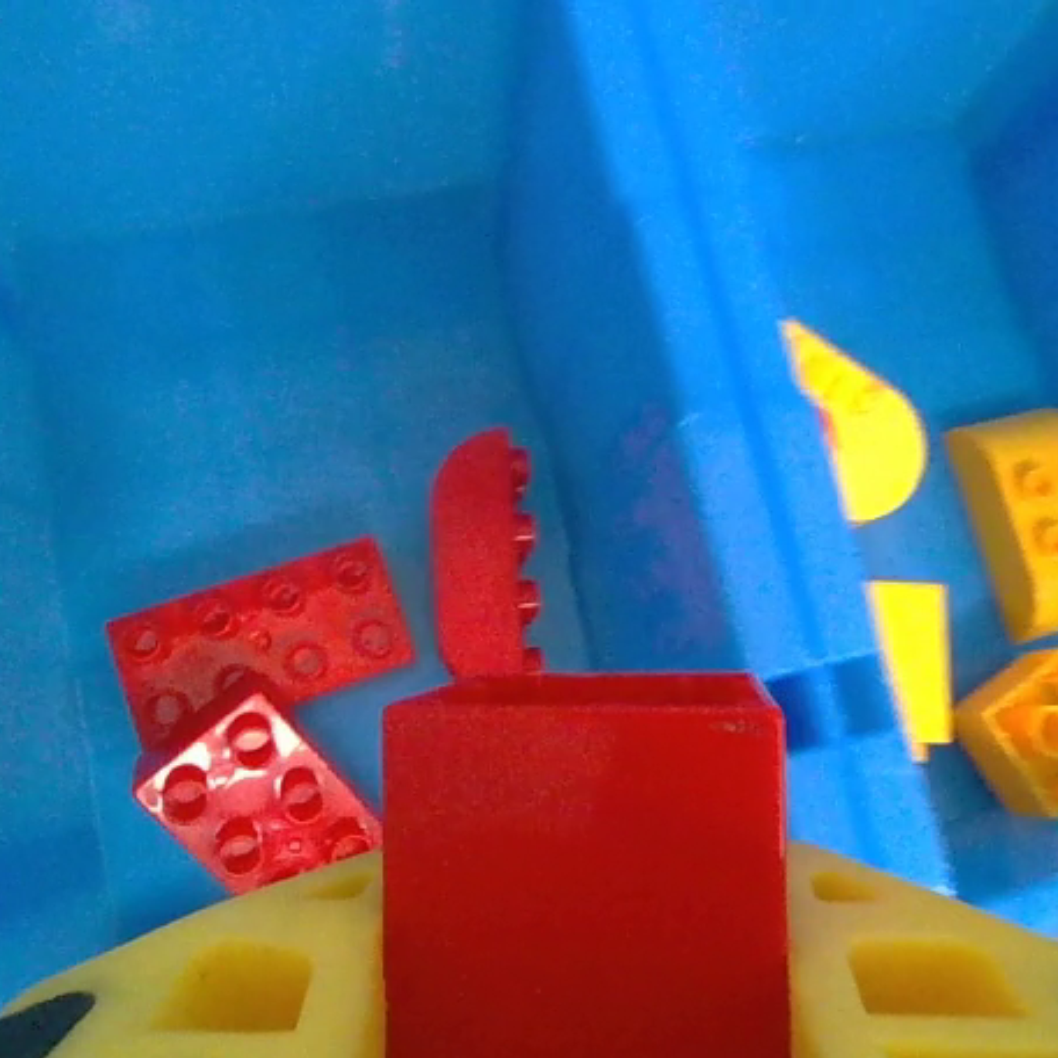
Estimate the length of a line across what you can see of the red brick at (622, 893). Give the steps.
Physical size ≈ 2.8 cm
Opposite edges: (383, 893), (785, 893)
Size in the image = 785 − 383 = 402 px
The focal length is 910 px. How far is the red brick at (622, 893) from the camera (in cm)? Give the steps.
Distance = focal length × physical size / size in the image = 910 × 2.8 / 402 = 6.3 cm
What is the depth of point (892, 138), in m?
0.280
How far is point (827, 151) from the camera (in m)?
0.276
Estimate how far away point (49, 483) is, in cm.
22.6
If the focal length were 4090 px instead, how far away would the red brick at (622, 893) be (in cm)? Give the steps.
Distance = focal length × physical size / size in the image = 4090 × 2.8 / 402 = 28.5 cm
